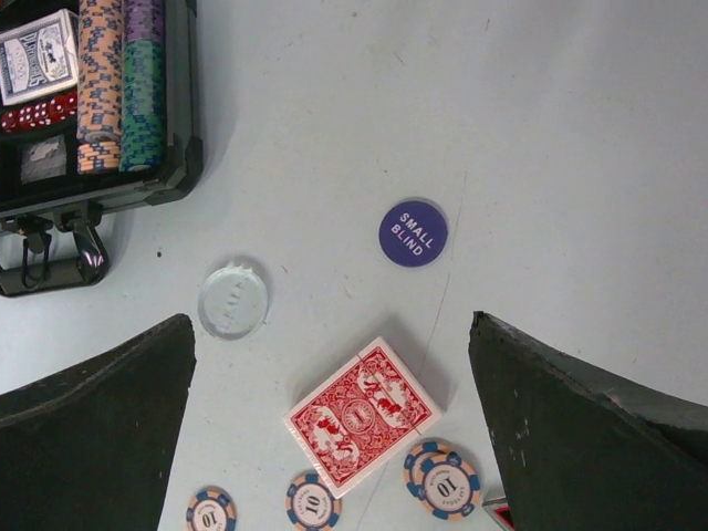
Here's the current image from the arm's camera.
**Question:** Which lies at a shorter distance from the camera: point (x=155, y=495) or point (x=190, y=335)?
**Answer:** point (x=155, y=495)

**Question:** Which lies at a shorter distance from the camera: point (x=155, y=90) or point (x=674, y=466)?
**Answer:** point (x=674, y=466)

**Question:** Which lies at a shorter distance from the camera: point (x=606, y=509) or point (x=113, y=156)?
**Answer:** point (x=606, y=509)

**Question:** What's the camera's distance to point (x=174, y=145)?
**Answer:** Somewhere near 346 mm.

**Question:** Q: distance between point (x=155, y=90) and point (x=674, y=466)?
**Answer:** 403 mm or so.

